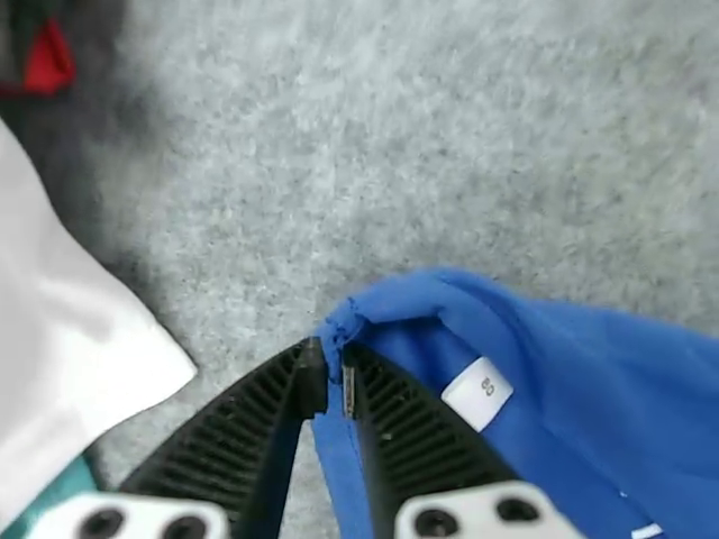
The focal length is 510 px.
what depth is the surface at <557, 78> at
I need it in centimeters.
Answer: Relative to the camera, the surface at <557, 78> sits at a depth of 12.6 cm.
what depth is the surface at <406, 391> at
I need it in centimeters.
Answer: Relative to the camera, the surface at <406, 391> sits at a depth of 10.3 cm.
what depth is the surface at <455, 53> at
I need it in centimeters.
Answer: Relative to the camera, the surface at <455, 53> sits at a depth of 12.5 cm.
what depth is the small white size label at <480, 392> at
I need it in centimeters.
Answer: Relative to the camera, the small white size label at <480, 392> sits at a depth of 12.8 cm.
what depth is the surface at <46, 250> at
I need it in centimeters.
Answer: Relative to the camera, the surface at <46, 250> sits at a depth of 13.5 cm.
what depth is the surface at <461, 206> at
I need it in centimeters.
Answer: Relative to the camera, the surface at <461, 206> sits at a depth of 13.1 cm.
